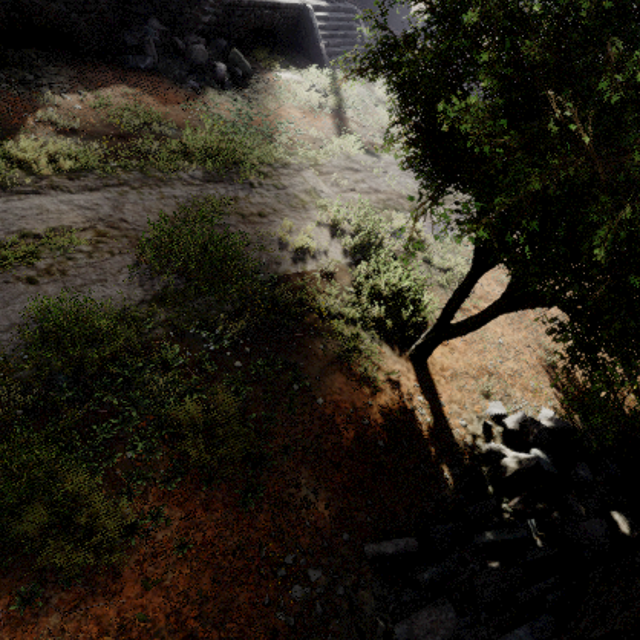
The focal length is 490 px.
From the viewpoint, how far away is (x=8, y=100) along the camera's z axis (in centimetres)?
972

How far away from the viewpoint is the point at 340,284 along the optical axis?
31.6 ft

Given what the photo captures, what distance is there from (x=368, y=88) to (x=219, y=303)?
1412 centimetres

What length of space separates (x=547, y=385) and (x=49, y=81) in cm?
1247

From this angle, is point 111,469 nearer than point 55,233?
Yes

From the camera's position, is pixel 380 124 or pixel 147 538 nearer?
pixel 147 538

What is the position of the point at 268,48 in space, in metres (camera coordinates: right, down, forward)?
(-1.84, -9.93, 17.45)

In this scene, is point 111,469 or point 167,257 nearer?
point 111,469

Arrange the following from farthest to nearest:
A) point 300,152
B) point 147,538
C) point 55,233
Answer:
point 300,152, point 55,233, point 147,538

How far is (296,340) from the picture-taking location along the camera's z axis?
813 cm

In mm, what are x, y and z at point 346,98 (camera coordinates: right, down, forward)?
(962, -7725, 16633)

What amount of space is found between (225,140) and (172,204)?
2700mm

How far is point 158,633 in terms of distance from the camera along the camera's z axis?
4.85 meters

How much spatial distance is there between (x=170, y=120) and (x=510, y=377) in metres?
9.58

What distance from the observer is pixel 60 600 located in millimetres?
4753

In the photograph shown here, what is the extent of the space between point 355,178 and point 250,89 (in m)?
4.61

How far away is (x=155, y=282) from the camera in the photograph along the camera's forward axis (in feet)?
25.2

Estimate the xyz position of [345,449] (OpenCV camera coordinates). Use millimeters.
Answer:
(375, 1812, 7020)

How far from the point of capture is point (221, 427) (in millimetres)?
6545

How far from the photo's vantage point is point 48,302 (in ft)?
20.7

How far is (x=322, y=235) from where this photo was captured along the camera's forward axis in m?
10.5

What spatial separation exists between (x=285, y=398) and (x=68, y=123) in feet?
23.9

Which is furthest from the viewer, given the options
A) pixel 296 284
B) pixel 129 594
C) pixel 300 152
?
pixel 300 152
